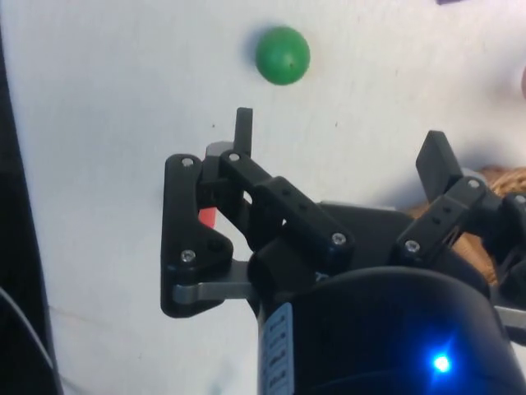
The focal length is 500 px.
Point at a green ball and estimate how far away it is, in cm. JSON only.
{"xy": [282, 51], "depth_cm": 37.8}
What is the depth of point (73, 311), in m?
0.653
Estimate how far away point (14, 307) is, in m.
0.698
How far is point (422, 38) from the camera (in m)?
0.409
